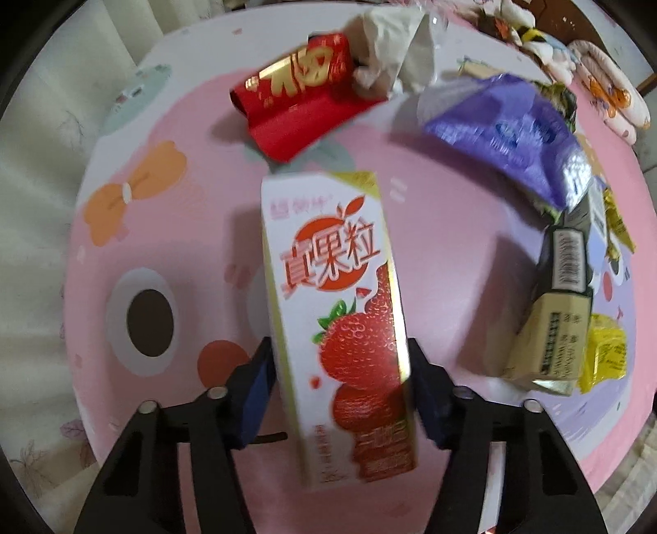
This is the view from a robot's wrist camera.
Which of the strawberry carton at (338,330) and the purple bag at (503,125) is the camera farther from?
The purple bag sits farther back.
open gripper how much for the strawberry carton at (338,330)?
My estimate is 5.5 centimeters.
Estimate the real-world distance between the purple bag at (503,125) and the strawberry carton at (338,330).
Just about 19.0 centimeters.
